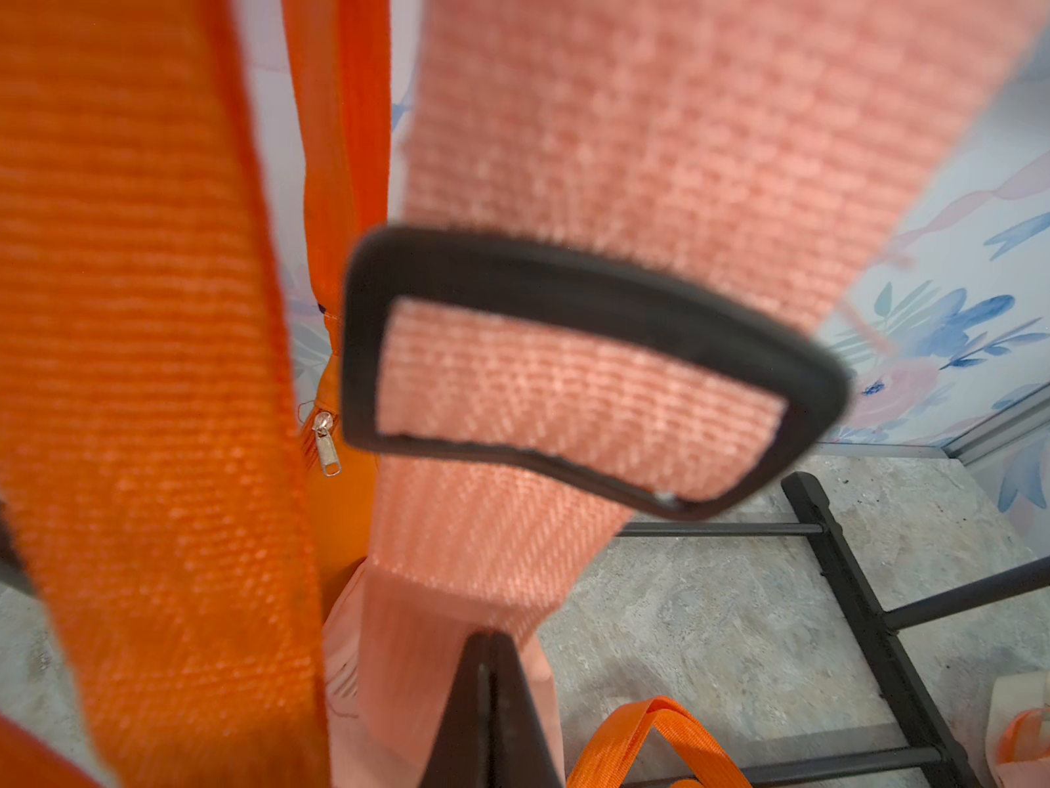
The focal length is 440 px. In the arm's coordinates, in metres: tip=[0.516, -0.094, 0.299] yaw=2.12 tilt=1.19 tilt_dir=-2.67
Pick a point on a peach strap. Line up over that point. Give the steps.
Peach strap: pixel (619, 136)
Going straight down, the gripper lands at: (408, 756)
Offset right in the picture ≈ -0.005 m (measured in the arm's xy plane; from this camera angle, the point appears right of the landing spot)
Offset up in the picture ≈ 0.025 m
Picture right, in the arm's axes = (cos(yaw), sin(yaw)) = (cos(2.12), sin(2.12)) = (-0.522, 0.853)
Picture up, in the arm's axes = (-sin(yaw), cos(yaw)) = (-0.853, -0.522)
Move = offset right × picture right + offset up × picture up = -0.005 × (-0.522, 0.853) + 0.025 × (-0.853, -0.522) = (-0.019, -0.017) m
New position = tip + move = (0.516, -0.094) + (-0.019, -0.017) = (0.497, -0.111) m
Distance to move = √((-0.019)² + (-0.017)²) = 0.025 m
Lined up to begin with (within 0.02 m)? 0.025 ≥ 0.02, so no
